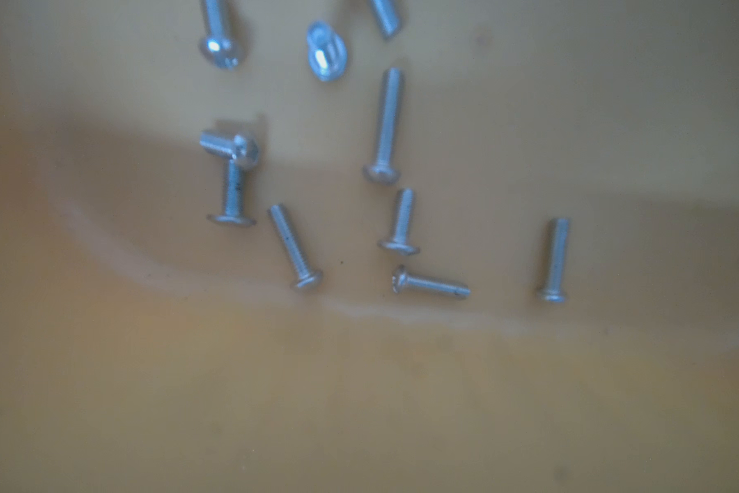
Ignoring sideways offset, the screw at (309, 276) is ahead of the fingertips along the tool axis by 0.016 meters.
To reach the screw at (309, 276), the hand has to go left.
